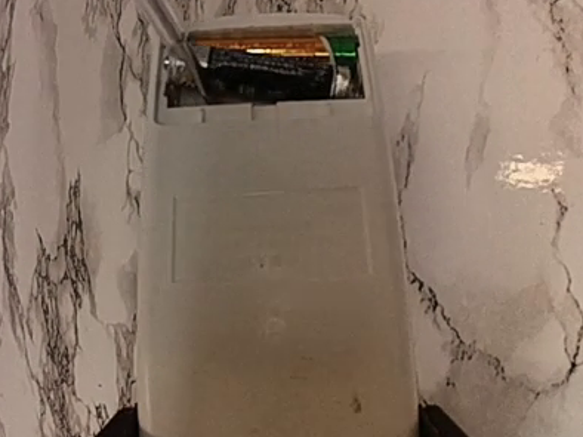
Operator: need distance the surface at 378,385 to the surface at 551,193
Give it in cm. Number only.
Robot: 7.5
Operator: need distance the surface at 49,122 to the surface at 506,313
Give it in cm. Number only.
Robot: 25.1
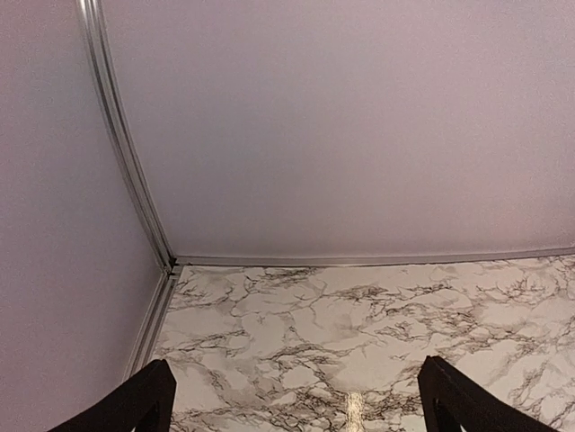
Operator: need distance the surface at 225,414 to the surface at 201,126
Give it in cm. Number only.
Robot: 47.5
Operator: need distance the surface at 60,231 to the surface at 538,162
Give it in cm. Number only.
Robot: 88.0
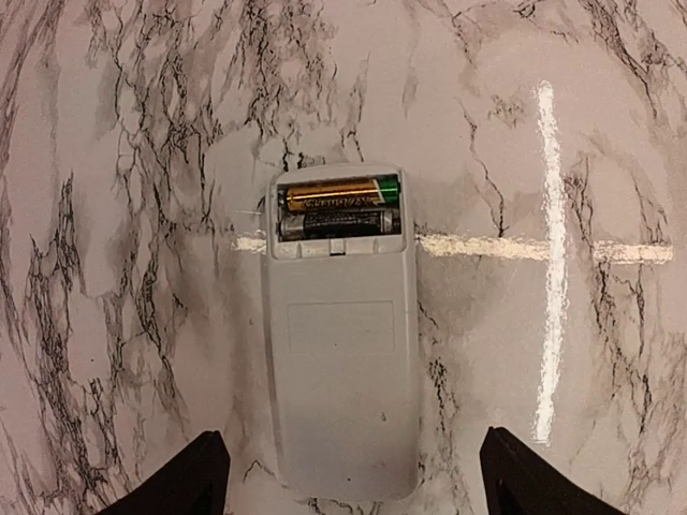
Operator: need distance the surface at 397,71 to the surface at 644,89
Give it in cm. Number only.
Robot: 12.3
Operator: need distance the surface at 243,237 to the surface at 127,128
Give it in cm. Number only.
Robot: 9.9
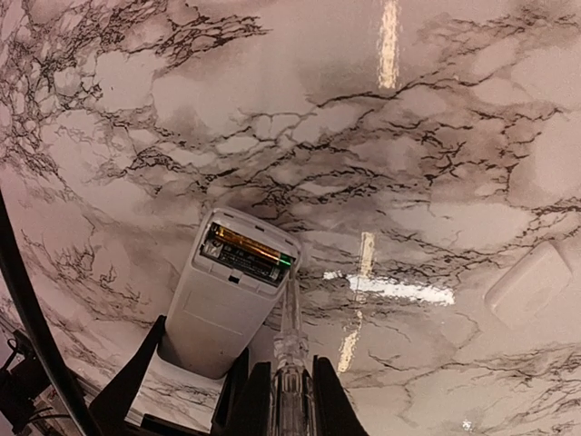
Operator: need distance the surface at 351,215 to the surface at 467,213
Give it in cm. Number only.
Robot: 5.9
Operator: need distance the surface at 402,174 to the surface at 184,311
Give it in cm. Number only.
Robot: 13.9
